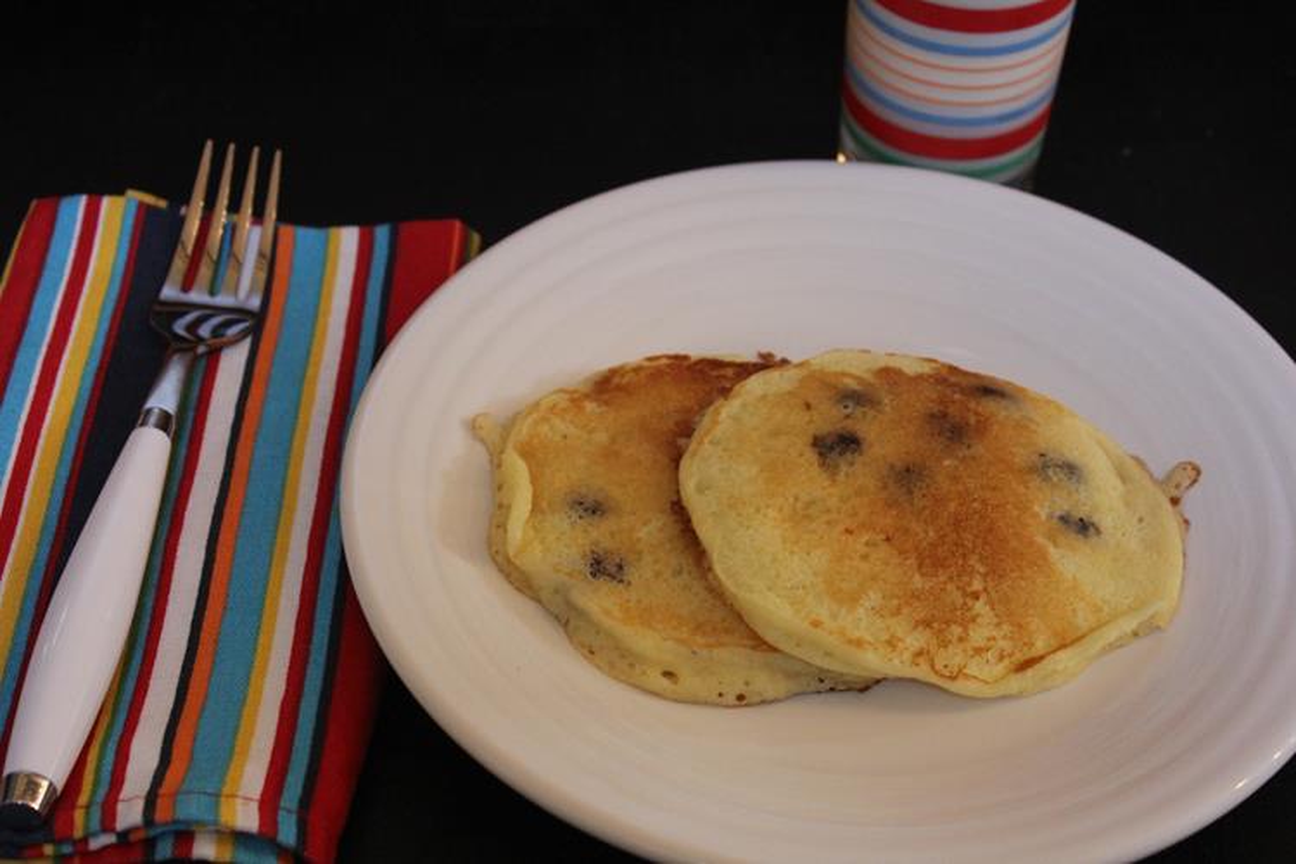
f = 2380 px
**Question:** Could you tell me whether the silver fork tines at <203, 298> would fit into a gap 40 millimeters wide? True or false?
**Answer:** true

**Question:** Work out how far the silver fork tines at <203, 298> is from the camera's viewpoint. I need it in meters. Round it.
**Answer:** about 0.69 meters

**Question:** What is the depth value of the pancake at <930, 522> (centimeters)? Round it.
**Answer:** about 59 centimeters

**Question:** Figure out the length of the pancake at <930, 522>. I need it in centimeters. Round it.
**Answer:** about 13 centimeters

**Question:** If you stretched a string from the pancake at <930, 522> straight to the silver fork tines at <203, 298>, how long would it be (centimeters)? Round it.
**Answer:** about 23 centimeters

